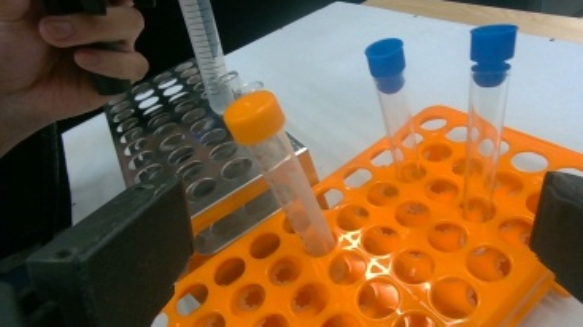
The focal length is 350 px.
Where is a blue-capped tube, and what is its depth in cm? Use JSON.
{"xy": [491, 43], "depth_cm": 12.4}
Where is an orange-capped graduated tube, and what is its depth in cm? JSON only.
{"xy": [253, 118], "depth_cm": 12.0}
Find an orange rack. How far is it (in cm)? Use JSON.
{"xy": [402, 307], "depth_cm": 14.4}
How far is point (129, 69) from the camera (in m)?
0.24
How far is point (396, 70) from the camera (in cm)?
14.6
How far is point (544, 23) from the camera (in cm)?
43.4
